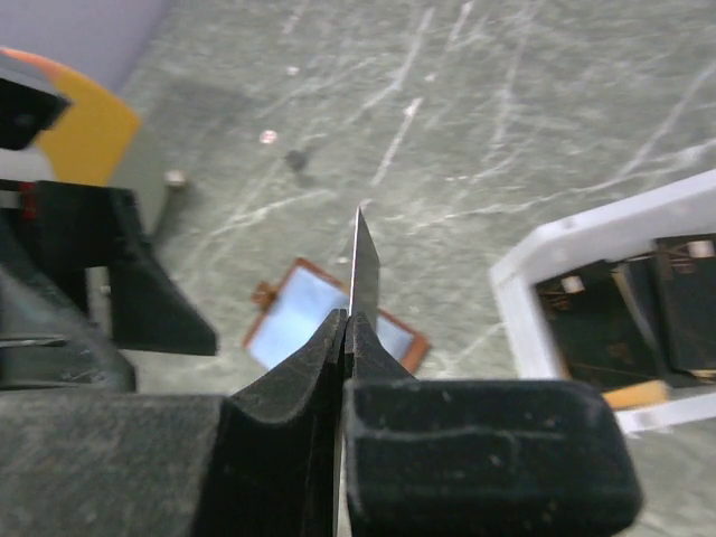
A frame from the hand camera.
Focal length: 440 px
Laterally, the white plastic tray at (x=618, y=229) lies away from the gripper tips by 155 millimeters to the right.
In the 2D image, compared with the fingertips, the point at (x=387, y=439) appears lower.
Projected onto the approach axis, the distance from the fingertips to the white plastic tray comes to 103 millimeters.
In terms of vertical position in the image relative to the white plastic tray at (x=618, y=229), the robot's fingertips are further down.
